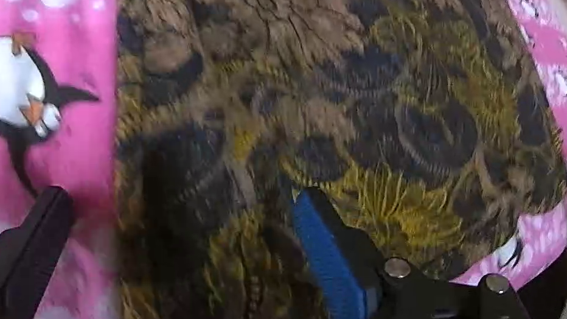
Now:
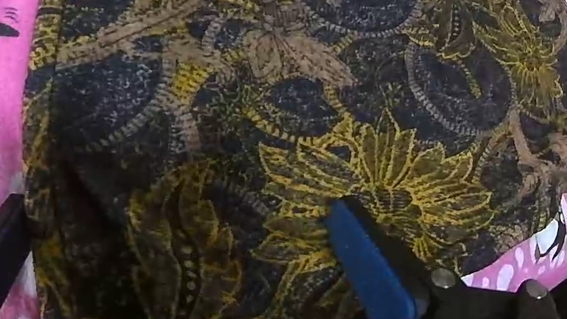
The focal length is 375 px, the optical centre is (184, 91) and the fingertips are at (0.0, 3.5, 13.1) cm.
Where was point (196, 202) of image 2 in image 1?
[253, 240]
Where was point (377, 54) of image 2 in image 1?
[373, 110]
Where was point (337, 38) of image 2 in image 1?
[343, 97]
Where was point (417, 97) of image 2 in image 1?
[404, 145]
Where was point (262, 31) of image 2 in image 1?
[291, 97]
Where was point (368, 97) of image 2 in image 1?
[368, 147]
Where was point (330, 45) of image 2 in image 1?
[338, 104]
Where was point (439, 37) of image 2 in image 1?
[421, 92]
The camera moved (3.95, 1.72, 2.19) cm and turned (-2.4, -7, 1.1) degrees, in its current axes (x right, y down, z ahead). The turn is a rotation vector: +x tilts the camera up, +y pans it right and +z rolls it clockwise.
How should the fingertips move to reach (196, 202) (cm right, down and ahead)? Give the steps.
Match in image 1: (253, 240)
Lens distortion: large, but it has little effect on this depth
Corrected for the turn = (253, 240) rotated by (2.4, 7, -1.1) degrees = (303, 225)
Shift in x = 303 - 196 = 107 px
Pixels from centre = 303 - 184 = 119 px
Depth = (focal length × move right - pixels from centre × move ahead) / shift = (375 × 3.95 - 119 × 2.19) / 107 = (1481.25 - 260.61) / 107 = 1220.64 / 107 = 11.4 cm
Right of the camera = (x - centre x) × depth / focal length = (196 - 184) × 11.4 / 375 = 0.4 cm
Down from the camera = (y - centre y) × depth / focal length = (202 - 91) × 11.4 / 375 = 3.4 cm
From the fingertips = (right, down, depth) - fingertips = (0.4, 3.4, 11.4) - (0.0, 3.5, 13.1) = (0.4, -0.1, -1.7) cm
Between the fingers? yes
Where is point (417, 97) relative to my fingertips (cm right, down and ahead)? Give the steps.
Match in image 1: (404, 145)
Lens distortion: too large to triangulate
Estimated depth ≈ 13.9 cm
Right of the camera ≈ 10.0 cm
Down from the camera ≈ 0.2 cm
From the fingertips = (right, down, depth) - fingertips = (10.0, 0.2, 13.9) - (0.0, 3.5, 13.1) = (10.0, -3.3, 0.8) cm
Between the fingers? no
